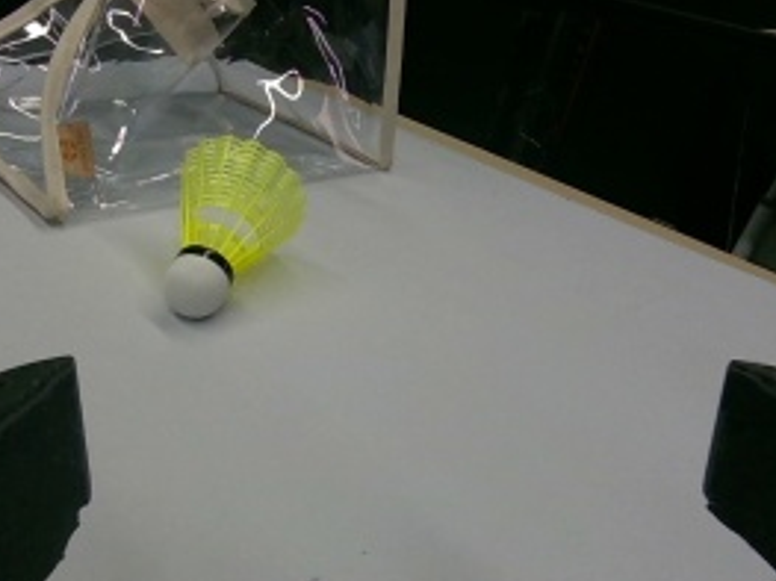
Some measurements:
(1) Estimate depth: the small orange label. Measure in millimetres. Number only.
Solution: 340
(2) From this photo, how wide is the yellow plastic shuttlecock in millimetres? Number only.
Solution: 50
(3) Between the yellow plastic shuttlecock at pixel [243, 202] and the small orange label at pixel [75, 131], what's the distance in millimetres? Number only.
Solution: 124
